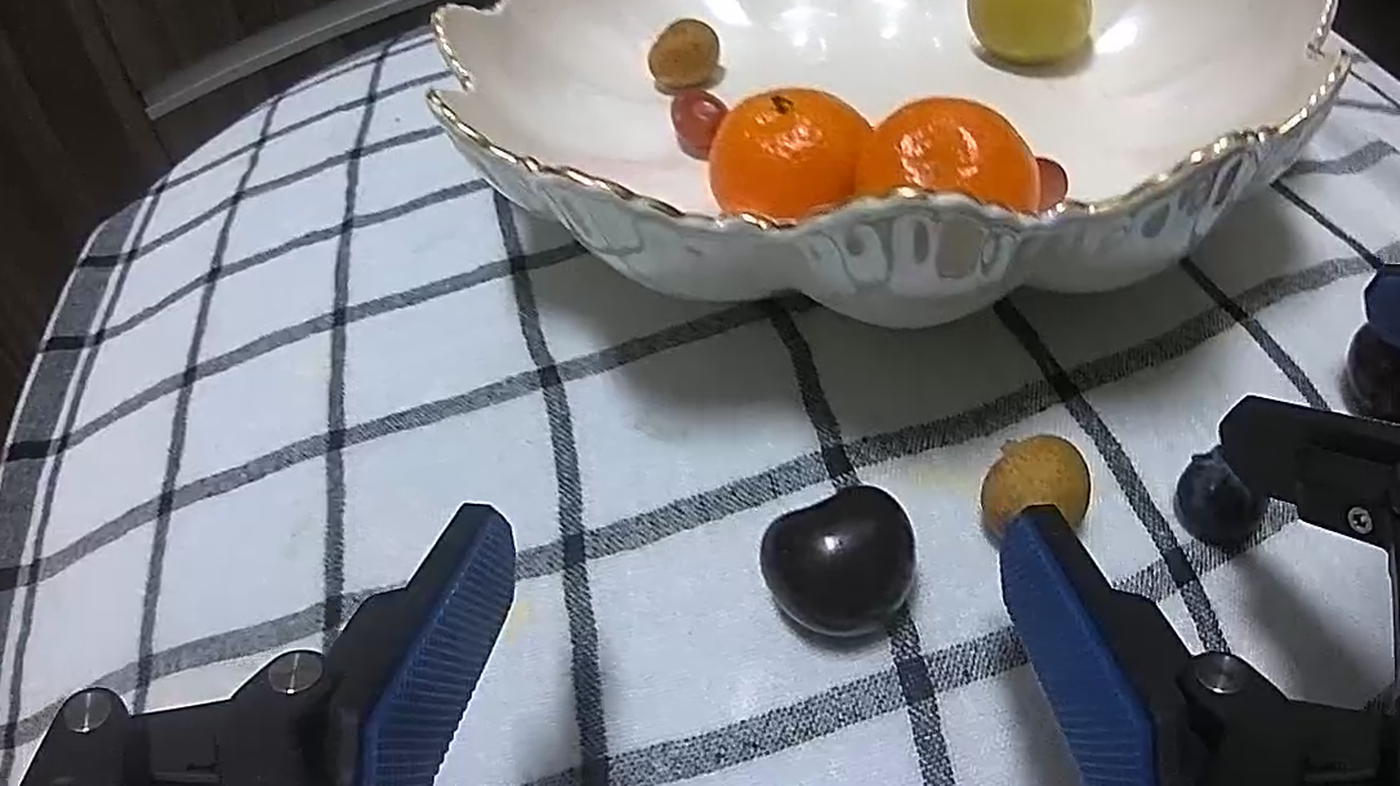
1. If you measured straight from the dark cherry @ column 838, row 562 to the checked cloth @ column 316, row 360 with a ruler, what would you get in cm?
17.0
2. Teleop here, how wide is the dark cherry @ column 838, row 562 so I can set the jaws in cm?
2.8
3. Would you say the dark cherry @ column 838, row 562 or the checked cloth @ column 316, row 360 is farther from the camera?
checked cloth
